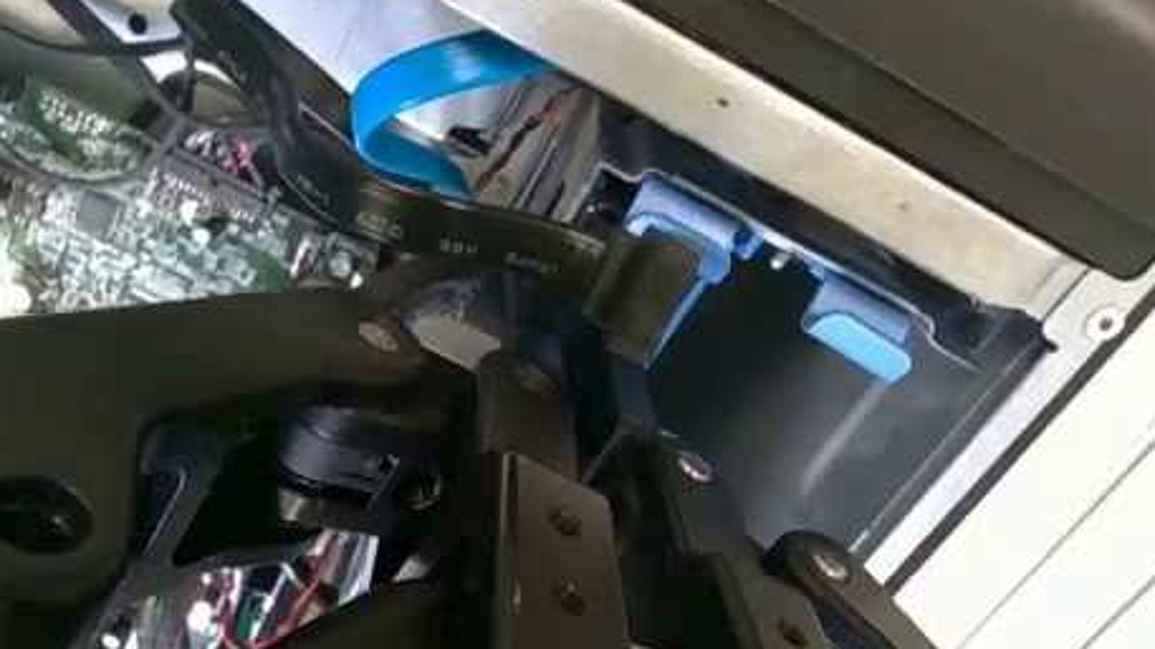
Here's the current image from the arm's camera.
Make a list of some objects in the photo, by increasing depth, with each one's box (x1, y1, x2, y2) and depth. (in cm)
1. blue flat cable: [351, 30, 553, 199], 13.6 cm
2. blue plastic latch: [801, 268, 912, 384], 14.5 cm
3. blue plastic latch: [624, 177, 761, 346], 14.5 cm

